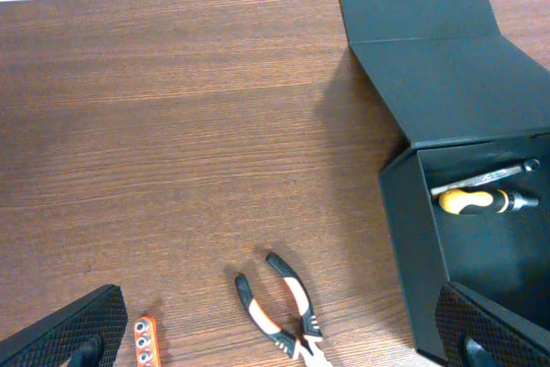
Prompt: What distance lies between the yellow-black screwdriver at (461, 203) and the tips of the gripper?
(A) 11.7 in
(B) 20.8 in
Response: (A) 11.7 in

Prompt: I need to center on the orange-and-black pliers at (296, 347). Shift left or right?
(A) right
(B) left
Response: (A) right

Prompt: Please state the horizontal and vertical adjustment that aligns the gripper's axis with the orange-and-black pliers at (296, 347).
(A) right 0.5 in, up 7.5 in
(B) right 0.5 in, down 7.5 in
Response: (B) right 0.5 in, down 7.5 in

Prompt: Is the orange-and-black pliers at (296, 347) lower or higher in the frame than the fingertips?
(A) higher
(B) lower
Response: (B) lower

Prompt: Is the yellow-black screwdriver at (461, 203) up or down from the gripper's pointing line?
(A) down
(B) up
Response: (A) down

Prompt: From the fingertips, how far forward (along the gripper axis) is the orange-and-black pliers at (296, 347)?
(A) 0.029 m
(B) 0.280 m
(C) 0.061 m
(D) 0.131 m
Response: (D) 0.131 m

